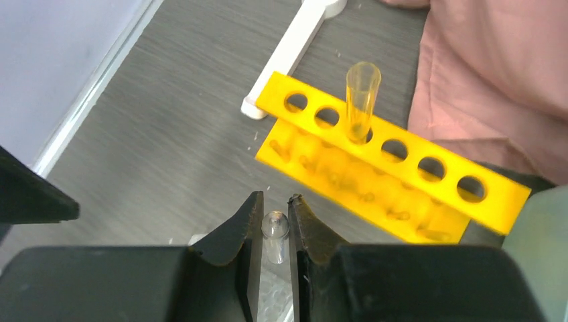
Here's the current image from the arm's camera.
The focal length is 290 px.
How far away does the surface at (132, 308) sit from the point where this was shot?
3.0 cm.
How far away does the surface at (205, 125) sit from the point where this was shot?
37.7 cm.
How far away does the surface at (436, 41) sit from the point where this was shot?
33.2 cm.
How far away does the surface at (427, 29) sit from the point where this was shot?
33.7 cm.
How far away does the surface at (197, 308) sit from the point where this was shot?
4.4 cm.
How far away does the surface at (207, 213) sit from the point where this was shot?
35.2 cm.
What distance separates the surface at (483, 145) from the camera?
28.9 cm.
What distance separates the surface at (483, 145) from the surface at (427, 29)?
15.1 cm.
